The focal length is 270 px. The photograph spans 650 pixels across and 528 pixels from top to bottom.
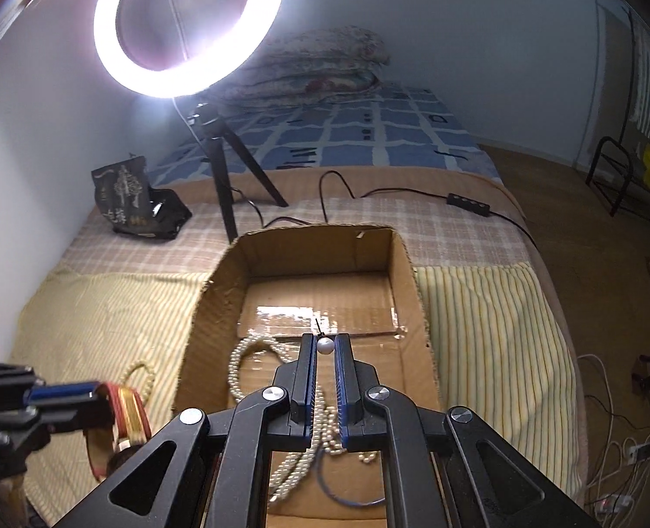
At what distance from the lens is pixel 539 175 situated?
1058 millimetres

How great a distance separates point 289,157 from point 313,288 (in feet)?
1.338

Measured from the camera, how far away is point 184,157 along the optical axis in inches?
28.53

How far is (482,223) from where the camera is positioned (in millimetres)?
331

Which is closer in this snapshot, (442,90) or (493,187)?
(493,187)

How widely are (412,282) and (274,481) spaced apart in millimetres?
189

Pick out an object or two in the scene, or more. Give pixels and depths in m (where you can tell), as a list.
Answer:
- box (313, 240): 0.267 m
- black tripod (220, 166): 0.313 m
- thin blue ring (353, 496)
- pearl stud earring (325, 345)

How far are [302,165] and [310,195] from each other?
15.2 centimetres

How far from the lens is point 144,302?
0.299 m

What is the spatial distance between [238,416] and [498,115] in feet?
5.776

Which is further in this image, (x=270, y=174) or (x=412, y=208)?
(x=270, y=174)

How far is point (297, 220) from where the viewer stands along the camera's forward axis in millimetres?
372

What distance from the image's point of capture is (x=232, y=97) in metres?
0.896

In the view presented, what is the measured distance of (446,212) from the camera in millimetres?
354

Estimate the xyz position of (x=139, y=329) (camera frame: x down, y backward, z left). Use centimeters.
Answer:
(8.0, -27.0, 23.3)

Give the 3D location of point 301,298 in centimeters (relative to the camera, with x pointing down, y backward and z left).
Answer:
(3.5, -27.2, 2.4)

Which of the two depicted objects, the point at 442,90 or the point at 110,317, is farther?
the point at 442,90

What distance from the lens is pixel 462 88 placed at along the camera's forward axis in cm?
109.4
